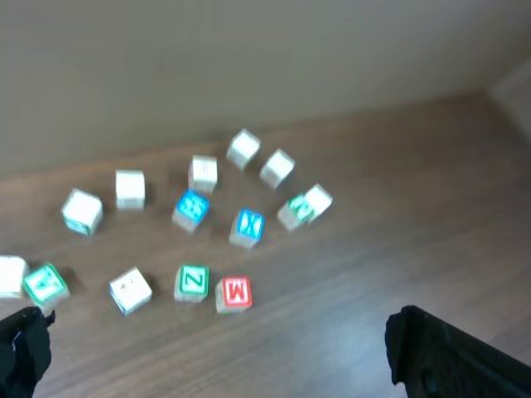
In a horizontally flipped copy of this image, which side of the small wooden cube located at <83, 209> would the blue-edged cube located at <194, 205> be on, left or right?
left
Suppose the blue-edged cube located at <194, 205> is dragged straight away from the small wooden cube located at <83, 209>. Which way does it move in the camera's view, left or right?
right
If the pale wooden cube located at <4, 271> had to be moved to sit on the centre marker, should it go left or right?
right
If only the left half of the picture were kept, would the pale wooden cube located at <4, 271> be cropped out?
no
